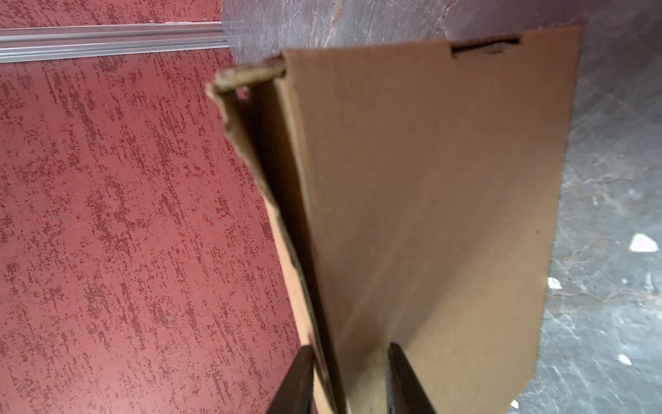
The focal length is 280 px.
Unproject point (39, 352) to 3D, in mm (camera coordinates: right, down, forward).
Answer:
(-452, 212, 463)

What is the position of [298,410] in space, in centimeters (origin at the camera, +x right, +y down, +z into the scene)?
(-0.8, 4.6, 6.8)

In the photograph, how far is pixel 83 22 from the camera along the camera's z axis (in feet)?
1.673

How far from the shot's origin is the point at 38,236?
18.93 inches

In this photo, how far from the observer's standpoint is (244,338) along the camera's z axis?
576mm

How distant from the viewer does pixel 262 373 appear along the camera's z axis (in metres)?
0.580

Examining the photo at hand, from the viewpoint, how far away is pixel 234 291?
58.0cm

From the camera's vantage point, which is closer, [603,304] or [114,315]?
[603,304]

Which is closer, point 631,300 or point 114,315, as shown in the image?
point 631,300

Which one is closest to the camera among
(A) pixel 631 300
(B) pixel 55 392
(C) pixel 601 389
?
(A) pixel 631 300

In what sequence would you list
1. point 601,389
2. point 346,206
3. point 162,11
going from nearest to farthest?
point 346,206
point 601,389
point 162,11

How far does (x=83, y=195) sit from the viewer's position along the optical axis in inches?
20.08

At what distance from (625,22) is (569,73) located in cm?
2.2

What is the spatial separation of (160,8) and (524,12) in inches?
25.04

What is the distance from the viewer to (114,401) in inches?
19.27

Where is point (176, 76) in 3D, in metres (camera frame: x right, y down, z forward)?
(-0.320, -0.256, 0.593)

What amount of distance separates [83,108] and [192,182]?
0.697 feet

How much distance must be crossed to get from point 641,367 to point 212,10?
751 mm

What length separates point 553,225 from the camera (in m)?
0.144

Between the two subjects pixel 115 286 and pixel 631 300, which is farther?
pixel 115 286

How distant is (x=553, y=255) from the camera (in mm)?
151

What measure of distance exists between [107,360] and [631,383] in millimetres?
658

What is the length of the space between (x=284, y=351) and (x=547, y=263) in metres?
0.563
